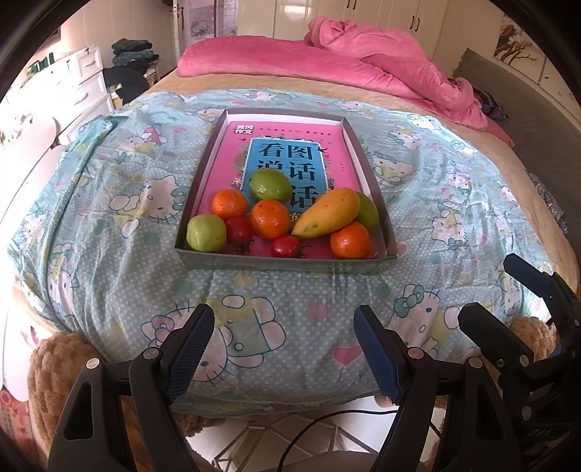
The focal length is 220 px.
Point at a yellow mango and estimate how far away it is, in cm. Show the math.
Location: (336, 208)
Edges: (293, 235), (358, 195)
Size in the image = √((358 - 293)² + (235 - 195)²) = 76 px
True size ≈ 7.7 cm
Depth = focal length × true size / size in the image = 220 × 7.7 / 76 = 22.3 cm
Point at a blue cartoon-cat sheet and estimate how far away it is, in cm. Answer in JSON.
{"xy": [97, 263], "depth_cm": 19.4}
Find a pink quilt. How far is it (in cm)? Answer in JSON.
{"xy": [372, 71], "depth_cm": 60.9}
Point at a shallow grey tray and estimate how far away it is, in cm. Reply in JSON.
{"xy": [208, 261], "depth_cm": 20.6}
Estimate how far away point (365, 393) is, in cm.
20.1
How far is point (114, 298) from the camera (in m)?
0.18
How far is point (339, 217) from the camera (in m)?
0.21
